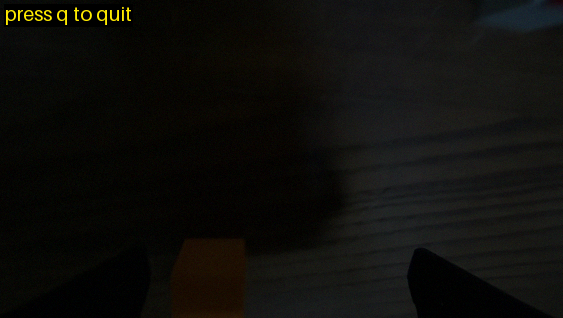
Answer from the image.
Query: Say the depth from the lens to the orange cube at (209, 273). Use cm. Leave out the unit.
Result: 9.9
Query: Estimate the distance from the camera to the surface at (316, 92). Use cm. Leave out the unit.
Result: 11.7
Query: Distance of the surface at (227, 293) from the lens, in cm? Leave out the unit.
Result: 9.8
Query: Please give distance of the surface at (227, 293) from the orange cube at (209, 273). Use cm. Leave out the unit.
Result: 0.9
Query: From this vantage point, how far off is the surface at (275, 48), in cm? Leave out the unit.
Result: 11.2
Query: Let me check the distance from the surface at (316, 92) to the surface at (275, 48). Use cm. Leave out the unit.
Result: 2.4
